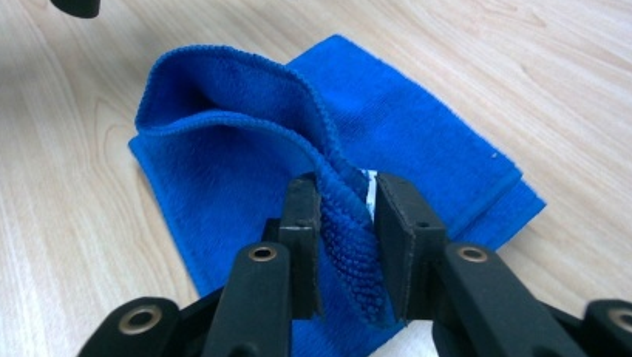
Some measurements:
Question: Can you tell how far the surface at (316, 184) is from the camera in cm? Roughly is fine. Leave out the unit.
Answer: 10

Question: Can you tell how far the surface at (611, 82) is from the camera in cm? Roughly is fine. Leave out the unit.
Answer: 21

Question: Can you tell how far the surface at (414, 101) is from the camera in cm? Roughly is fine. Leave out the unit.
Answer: 17

